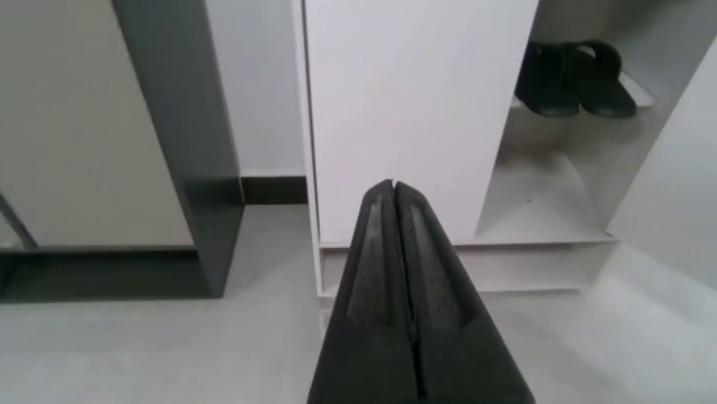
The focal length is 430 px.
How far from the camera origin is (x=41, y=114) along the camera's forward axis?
1.572ft

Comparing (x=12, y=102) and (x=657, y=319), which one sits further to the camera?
(x=657, y=319)

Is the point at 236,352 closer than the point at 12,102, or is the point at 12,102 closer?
the point at 12,102

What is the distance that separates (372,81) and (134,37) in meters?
0.250

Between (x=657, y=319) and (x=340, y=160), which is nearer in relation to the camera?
(x=340, y=160)

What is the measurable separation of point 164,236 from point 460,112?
43.8cm

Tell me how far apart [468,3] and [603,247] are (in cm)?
46.1

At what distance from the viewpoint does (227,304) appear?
702 millimetres

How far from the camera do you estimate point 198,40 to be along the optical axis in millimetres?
637

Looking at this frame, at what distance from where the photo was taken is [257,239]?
31.92 inches

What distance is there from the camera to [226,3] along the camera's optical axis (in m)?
0.658

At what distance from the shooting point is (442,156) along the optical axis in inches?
21.39

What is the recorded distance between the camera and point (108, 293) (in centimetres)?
69.4

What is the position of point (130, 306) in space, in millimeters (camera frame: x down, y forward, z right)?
(171, 694, -373)

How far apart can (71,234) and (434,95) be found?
0.529 m

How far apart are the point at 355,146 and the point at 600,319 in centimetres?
51.0

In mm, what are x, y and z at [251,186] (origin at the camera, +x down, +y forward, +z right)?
(-30, 872, -218)

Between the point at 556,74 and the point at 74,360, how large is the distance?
2.642 ft

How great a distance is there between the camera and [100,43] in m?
0.433

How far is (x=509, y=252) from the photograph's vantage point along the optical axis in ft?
2.436

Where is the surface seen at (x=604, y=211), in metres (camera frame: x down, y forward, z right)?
(0.015, 0.662, 0.383)
